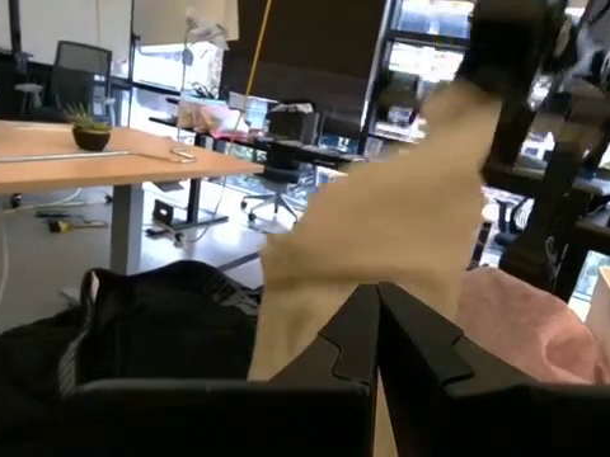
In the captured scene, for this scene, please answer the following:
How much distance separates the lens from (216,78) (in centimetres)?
404.1

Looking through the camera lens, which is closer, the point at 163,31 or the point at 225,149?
the point at 225,149

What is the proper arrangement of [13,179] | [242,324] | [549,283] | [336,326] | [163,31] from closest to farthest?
[336,326] → [242,324] → [549,283] → [13,179] → [163,31]

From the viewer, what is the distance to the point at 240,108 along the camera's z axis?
285.3 cm

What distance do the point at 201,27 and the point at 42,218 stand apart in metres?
2.349

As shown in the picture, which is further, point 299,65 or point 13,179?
point 299,65

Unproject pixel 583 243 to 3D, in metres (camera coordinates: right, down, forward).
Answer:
(0.667, 0.035, 0.934)

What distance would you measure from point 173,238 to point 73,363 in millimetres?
2743

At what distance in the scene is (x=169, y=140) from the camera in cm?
177.6

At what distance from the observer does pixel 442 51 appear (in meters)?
3.285

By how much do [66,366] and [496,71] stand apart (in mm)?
398

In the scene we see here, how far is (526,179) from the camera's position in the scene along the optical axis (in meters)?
1.008

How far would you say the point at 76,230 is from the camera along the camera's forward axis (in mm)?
2695

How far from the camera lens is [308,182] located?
13.033ft

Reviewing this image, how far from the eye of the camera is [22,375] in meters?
0.352

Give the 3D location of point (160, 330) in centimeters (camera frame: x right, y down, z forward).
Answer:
(-11.6, 8.3, 33.9)

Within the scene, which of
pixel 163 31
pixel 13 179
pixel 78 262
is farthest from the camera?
pixel 163 31

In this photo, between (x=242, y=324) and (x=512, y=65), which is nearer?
(x=512, y=65)

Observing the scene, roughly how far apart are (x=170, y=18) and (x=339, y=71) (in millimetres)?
1903

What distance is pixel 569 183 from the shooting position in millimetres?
628

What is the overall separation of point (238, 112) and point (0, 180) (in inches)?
76.49

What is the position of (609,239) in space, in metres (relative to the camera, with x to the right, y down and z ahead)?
(0.701, 0.025, 0.896)

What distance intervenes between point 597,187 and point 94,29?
439.2cm
